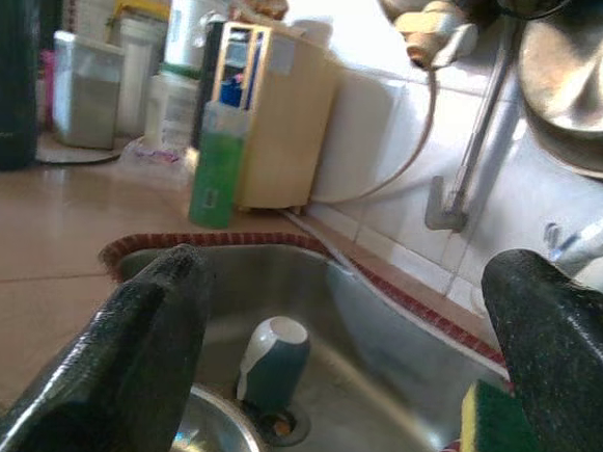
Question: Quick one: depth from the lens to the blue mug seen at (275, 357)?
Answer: 50.3 centimeters

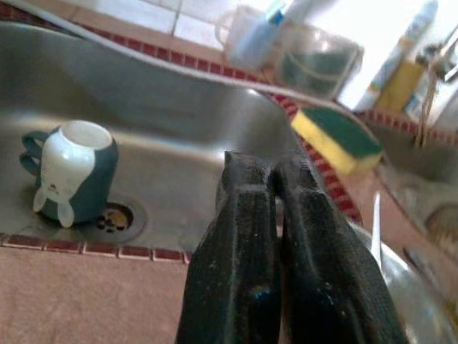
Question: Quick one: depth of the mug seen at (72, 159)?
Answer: 35.3 centimeters

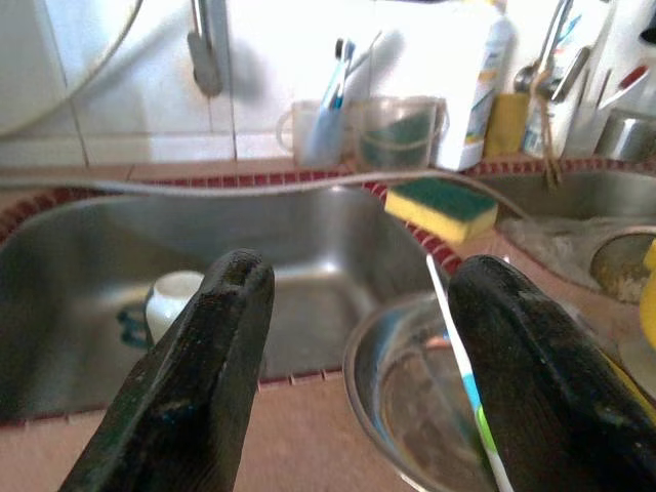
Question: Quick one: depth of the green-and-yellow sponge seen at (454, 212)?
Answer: 39.8 centimeters

